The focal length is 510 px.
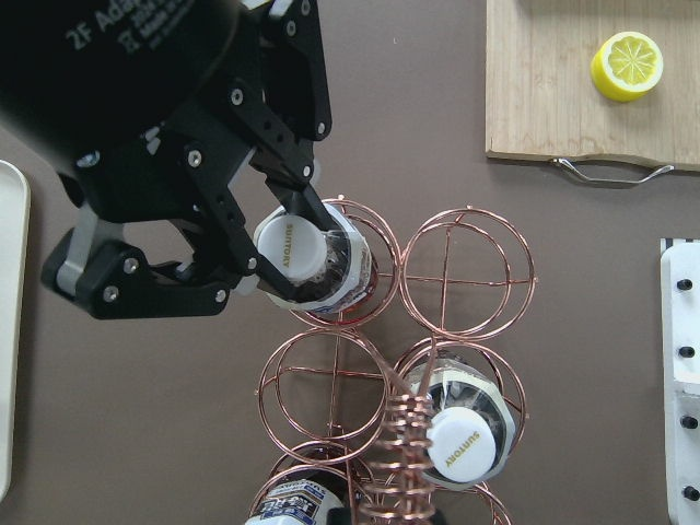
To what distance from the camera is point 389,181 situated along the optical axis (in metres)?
0.475

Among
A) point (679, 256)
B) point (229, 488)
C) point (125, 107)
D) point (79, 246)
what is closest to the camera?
point (125, 107)

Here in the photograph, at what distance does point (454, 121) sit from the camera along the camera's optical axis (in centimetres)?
48.4

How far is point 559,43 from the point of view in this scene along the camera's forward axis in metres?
0.488

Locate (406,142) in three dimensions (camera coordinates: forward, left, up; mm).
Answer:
(480, -53, 116)

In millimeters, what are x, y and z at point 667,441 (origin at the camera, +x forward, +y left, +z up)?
(452, -283, -157)

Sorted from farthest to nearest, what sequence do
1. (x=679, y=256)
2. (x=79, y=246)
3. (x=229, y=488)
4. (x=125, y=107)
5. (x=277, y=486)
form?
(x=679, y=256) → (x=229, y=488) → (x=277, y=486) → (x=79, y=246) → (x=125, y=107)

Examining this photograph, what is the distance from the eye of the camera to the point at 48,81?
0.385ft

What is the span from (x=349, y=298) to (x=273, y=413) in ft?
0.656

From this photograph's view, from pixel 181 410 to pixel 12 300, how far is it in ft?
0.579

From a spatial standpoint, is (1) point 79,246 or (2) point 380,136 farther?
(2) point 380,136

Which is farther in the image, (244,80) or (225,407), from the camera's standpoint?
(225,407)

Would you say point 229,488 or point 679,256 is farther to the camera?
point 679,256

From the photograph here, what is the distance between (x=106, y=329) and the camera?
0.445 metres

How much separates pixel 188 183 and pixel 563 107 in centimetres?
42.1

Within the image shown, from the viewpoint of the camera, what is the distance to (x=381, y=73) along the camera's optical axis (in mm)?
487

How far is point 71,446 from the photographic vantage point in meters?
0.432

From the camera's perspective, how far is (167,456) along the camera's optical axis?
43.5cm

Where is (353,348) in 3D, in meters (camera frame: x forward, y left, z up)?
(0.453, -0.003, -0.074)

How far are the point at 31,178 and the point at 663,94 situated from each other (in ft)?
1.947

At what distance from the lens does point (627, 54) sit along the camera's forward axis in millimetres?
462

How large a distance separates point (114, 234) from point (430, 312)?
33.9 cm

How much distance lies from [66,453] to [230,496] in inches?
5.67
